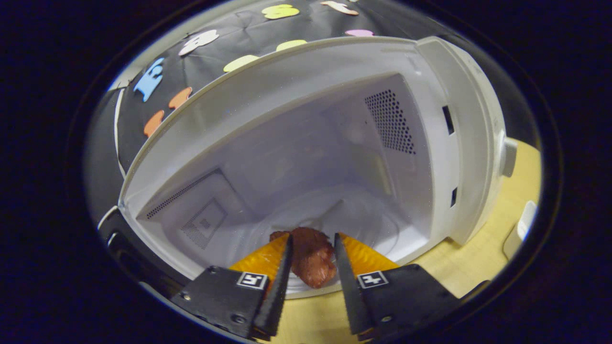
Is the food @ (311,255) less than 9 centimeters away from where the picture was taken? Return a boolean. False
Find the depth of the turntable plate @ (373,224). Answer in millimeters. 186 millimeters
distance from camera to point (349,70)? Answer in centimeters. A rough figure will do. 5 centimeters
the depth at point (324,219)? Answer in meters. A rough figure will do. 0.24 meters
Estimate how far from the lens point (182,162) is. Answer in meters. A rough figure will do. 0.06 meters
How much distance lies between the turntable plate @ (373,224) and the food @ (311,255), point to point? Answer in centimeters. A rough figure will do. 11 centimeters
